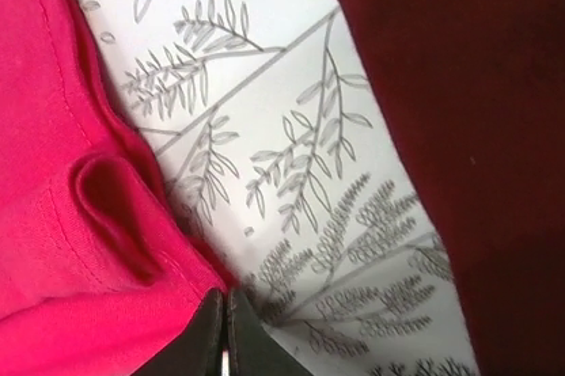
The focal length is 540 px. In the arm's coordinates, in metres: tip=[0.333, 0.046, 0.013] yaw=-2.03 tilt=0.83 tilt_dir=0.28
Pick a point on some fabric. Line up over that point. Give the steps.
Fabric: at (507, 19)
Going straight down, the gripper lands at: (230, 299)
Error right in the image ≈ 0.062 m
Error up in the image ≈ 0.070 m
Image right, in the arm's axes = (cos(yaw), sin(yaw)) = (cos(-2.03), sin(-2.03)) = (-0.443, -0.896)
Image up, in the arm's axes = (-sin(yaw), cos(yaw)) = (0.896, -0.443)
Move = error right * image right + error up * image up = 0.062 * (-0.443, -0.896) + 0.070 * (0.896, -0.443) = (0.035, -0.087) m
New position = tip + move = (0.333, 0.046) + (0.035, -0.087) = (0.368, -0.041) m
Length of the move = sqrt(0.035^2 + (-0.087)^2) = 0.094 m
Already lined up (within 0.02 m)? 0.094 >= 0.02, so no
